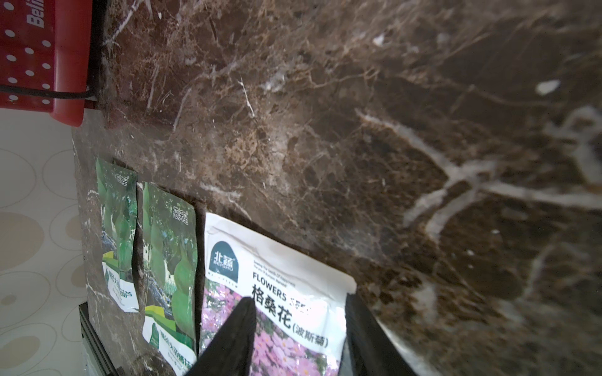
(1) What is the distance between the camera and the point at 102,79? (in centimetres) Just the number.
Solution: 27.1
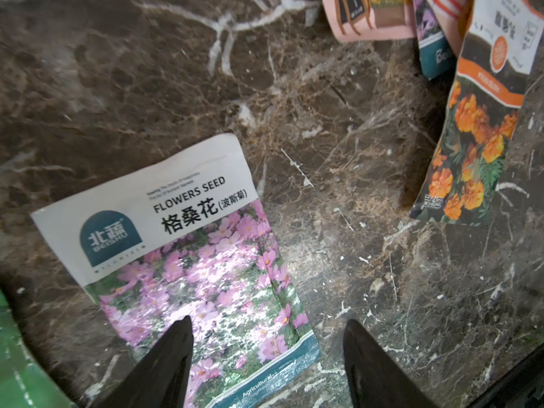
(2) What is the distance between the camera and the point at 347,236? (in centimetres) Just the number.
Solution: 17.7
